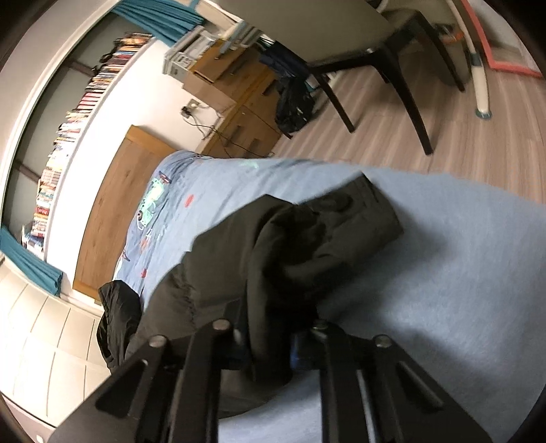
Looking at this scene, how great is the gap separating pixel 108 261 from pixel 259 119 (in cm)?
163.3

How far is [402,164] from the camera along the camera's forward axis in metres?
0.60

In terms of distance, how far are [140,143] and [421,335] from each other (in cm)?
169.4

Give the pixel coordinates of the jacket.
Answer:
[273, 256]

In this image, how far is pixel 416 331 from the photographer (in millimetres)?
70

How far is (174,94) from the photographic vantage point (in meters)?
1.26

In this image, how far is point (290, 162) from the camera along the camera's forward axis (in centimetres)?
27.1

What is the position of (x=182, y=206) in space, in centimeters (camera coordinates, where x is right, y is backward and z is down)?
(-25.4, -56.9, -6.5)

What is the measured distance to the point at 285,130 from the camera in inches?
49.33

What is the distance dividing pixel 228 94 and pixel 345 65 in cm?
92.3

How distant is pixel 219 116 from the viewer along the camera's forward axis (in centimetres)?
138.7

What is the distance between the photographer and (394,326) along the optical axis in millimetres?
79

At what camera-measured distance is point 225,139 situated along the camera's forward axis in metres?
1.24

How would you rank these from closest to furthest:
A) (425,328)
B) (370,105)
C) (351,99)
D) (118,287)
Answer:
(425,328) < (118,287) < (370,105) < (351,99)

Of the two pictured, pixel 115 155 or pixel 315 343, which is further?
pixel 115 155

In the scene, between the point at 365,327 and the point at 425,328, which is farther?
the point at 365,327

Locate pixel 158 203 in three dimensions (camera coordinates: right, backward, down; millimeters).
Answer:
(-595, -998, -138)

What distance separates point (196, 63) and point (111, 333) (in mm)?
1403
